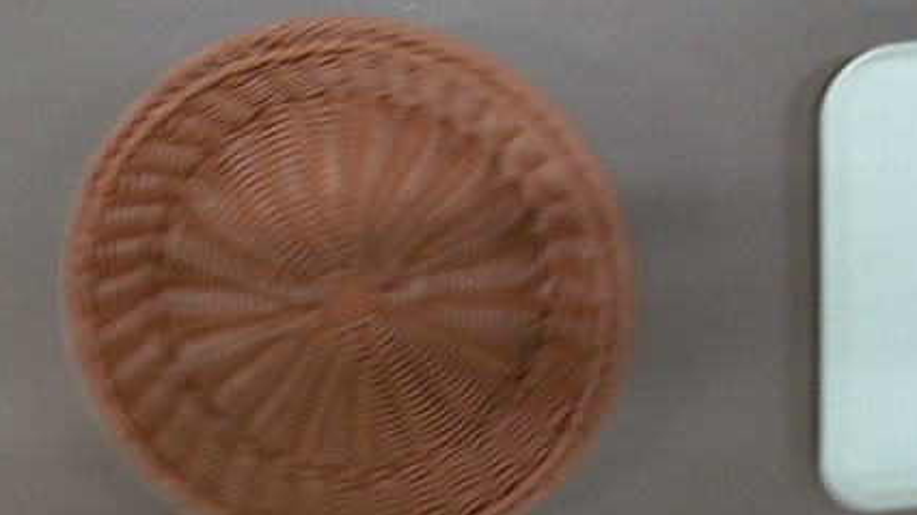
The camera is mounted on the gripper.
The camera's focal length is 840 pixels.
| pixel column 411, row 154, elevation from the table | 1.7 centimeters |
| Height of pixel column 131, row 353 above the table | 3.7 centimeters |
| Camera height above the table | 46.9 centimeters |
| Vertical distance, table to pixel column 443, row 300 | 1.6 centimeters |
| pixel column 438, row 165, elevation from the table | 1.7 centimeters |
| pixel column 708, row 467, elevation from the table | 0.0 centimeters |
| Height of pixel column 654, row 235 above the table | 0.0 centimeters |
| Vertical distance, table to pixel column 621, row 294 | 6.4 centimeters |
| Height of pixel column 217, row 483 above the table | 3.9 centimeters |
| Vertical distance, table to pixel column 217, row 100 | 4.2 centimeters |
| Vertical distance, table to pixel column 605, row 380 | 6.1 centimeters |
